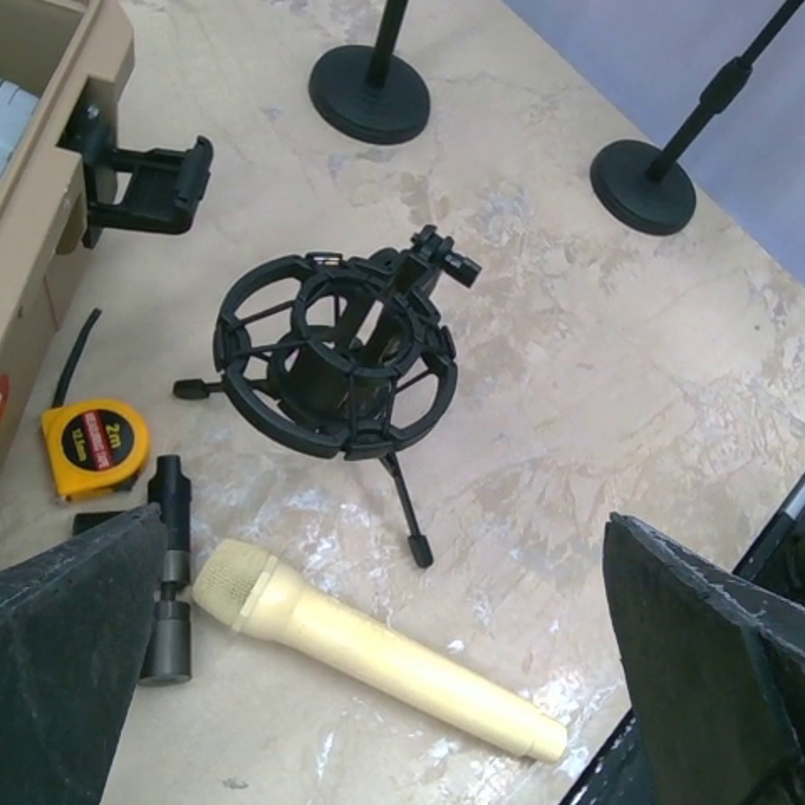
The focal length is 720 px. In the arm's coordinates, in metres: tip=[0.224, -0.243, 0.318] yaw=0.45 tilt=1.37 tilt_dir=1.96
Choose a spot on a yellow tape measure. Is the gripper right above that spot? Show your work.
Yellow tape measure: pixel (94, 431)
Where the gripper would land: (259, 712)
Error right in the image ≈ -0.114 m
Error up in the image ≈ 0.147 m
Image right, in the arm's axes = (cos(yaw), sin(yaw)) = (cos(0.45), sin(0.45)) = (0.900, 0.435)
Image up, in the arm's axes = (-sin(yaw), cos(yaw)) = (-0.435, 0.900)
Move = error right × image right + error up × image up = -0.114 × (0.900, 0.435) + 0.147 × (-0.435, 0.900) = (-0.167, 0.083) m
Goal = tip + move = (0.224, -0.243) + (-0.167, 0.083) = (0.057, -0.160) m
Length of the move = √((-0.167)² + 0.083²) = 0.186 m
Lined up (within 0.02 m)? 0.186 ≥ 0.02, so no
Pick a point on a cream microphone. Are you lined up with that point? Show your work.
Cream microphone: pixel (252, 591)
Where the gripper would land: (259, 712)
Error right in the image ≈ -0.014 m
Error up in the image ≈ 0.054 m
Image right, in the arm's axes = (cos(yaw), sin(yaw)) = (cos(0.45), sin(0.45)) = (0.900, 0.435)
Image up, in the arm's axes = (-sin(yaw), cos(yaw)) = (-0.435, 0.900)
Move = error right × image right + error up × image up = -0.014 × (0.900, 0.435) + 0.054 × (-0.435, 0.900) = (-0.036, 0.043) m
Goal = tip + move = (0.224, -0.243) + (-0.036, 0.043) = (0.188, -0.200) m
Length of the move = √((-0.036)² + 0.043²) = 0.056 m
Lined up (within 0.02 m)? 0.056 ≥ 0.02, so no
